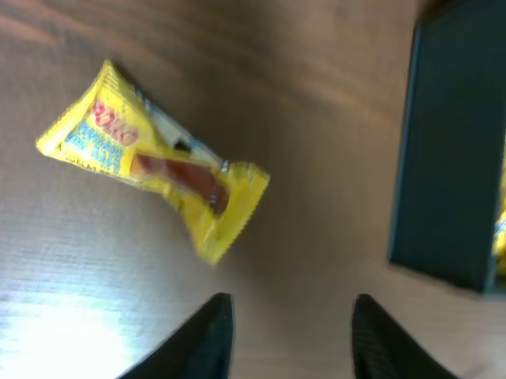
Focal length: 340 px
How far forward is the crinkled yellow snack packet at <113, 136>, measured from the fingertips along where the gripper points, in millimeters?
80 millimeters
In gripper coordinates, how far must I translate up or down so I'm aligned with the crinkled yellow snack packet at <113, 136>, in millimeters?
up: 26 millimeters
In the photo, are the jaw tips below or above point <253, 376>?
above
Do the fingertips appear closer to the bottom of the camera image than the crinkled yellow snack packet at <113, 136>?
yes
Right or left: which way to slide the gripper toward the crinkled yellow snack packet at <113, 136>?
left
